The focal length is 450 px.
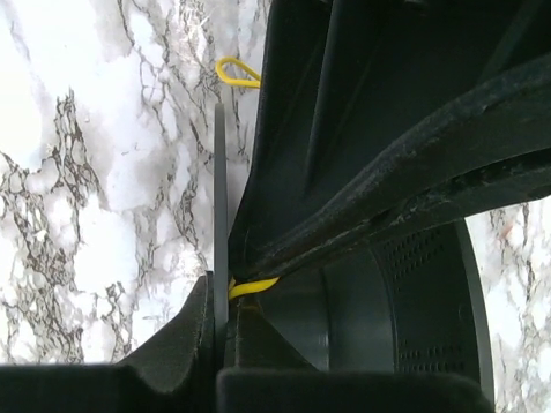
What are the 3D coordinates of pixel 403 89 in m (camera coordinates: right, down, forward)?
(0.025, -0.023, 0.091)

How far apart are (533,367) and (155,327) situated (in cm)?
27.6

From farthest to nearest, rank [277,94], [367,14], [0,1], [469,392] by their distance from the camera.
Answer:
[0,1] > [277,94] > [367,14] > [469,392]

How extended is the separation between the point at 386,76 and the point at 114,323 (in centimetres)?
25.9

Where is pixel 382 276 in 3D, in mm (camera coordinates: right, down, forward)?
(41, 27, 174)

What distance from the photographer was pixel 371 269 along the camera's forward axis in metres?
0.178

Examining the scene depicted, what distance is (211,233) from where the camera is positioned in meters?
0.290

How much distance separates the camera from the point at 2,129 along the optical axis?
26.7 centimetres

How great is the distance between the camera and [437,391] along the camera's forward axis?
0.033m

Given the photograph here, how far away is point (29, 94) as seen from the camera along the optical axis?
266mm

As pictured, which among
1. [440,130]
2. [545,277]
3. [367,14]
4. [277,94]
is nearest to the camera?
[440,130]

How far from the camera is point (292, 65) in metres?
0.116

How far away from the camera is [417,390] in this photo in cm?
3.3

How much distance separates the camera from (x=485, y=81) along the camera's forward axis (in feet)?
0.225

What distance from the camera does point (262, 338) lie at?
0.306ft

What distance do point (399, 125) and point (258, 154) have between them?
42 mm

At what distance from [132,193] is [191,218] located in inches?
1.59

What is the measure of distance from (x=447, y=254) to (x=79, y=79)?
234 mm

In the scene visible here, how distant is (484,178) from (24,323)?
299 millimetres

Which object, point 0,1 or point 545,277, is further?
point 545,277

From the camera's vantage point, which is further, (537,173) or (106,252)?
(106,252)

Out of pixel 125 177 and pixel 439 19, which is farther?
pixel 125 177

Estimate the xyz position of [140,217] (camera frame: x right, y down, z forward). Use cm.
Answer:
(-8.7, 0.7, 28.5)
